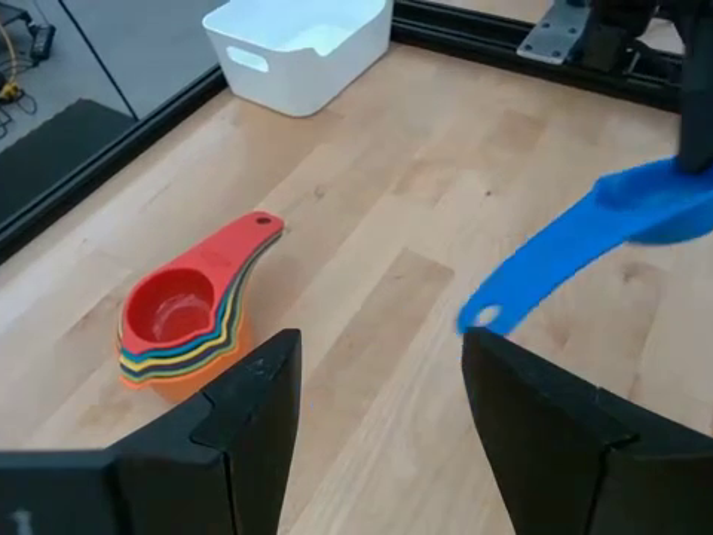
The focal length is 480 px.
[INFO] camera-to-spot at pixel x=511, y=338 distance: 346 millimeters.
[INFO] lens-to-spot at pixel x=112, y=266 distance: 406 millimeters.
[INFO] depth at the spot at pixel x=64, y=231: 435 millimeters.
